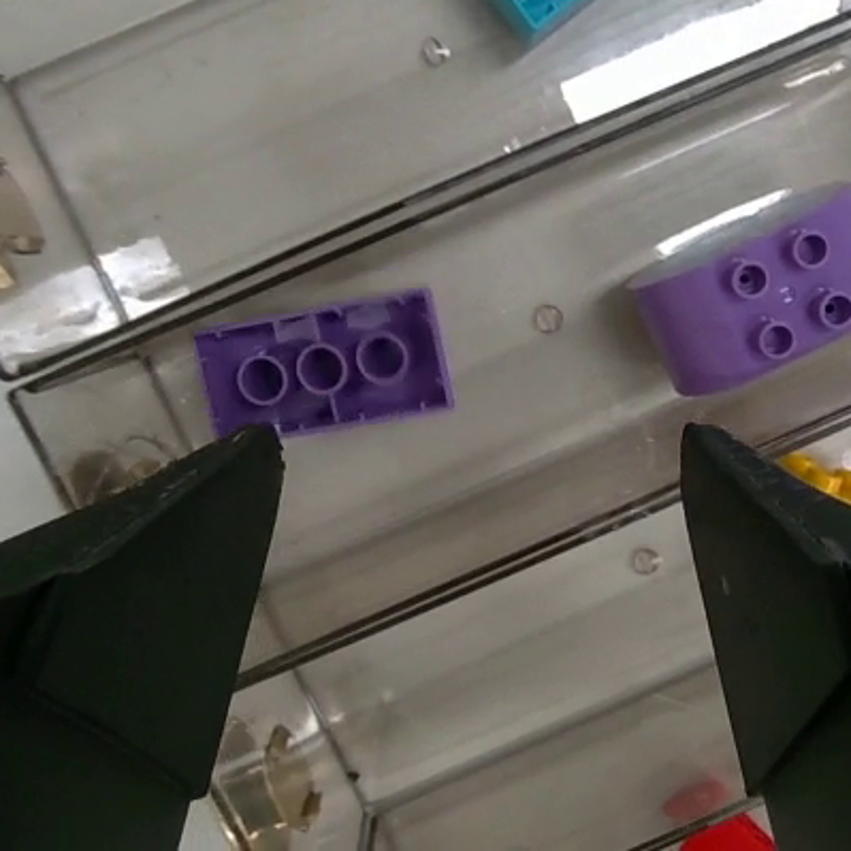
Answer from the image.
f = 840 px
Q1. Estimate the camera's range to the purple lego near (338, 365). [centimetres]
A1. It's about 21.5cm away.

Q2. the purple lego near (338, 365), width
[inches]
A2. 1.2in wide.

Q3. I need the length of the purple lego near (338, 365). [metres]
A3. Best guess, 0.060m.

